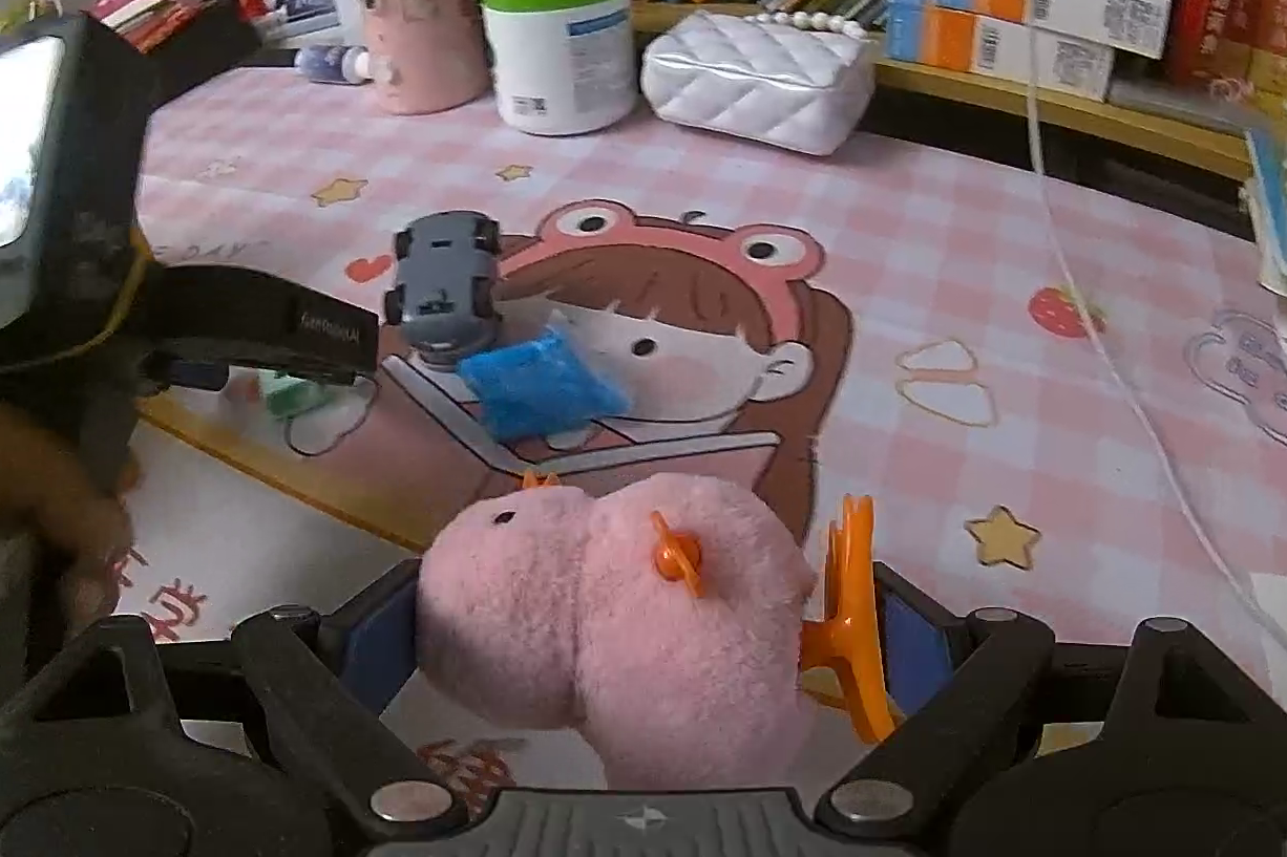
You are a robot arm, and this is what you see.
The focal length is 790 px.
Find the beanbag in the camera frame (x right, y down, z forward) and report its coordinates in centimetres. (-3.4, -0.3, 27.9)
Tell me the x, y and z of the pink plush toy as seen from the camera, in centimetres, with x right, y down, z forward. (-0.2, 3.3, 11.1)
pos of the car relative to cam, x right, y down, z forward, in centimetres (-7.3, -3.9, 29.4)
